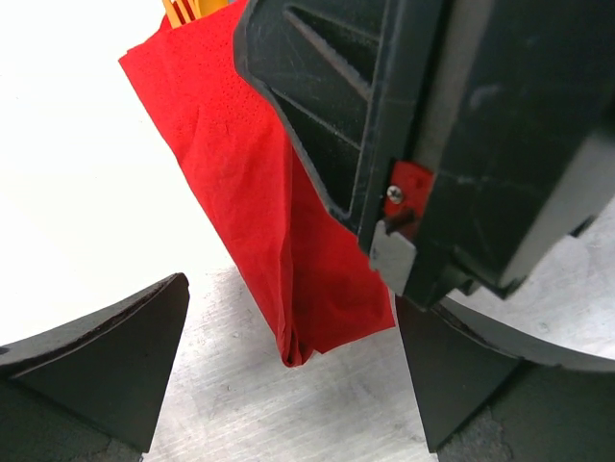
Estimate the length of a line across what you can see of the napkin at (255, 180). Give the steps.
Physical size ≈ 14.2 cm
Opposite edges: (180, 27), (337, 346)
Size in pixels = √((337 − 180)² + (346 − 27)²) = 356 px
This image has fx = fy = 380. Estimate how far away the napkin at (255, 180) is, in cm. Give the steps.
Distance from the camera = focal length × physical size ÷ size in pixels = 380 × 14.2 ÷ 356 = 15.2 cm
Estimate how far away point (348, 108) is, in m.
0.076
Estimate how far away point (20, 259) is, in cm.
19.3
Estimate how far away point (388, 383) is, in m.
0.177
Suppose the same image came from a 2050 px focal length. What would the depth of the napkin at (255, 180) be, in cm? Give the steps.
Distance from the camera = focal length × physical size ÷ size in pixels = 2050 × 14.2 ÷ 356 = 81.8 cm
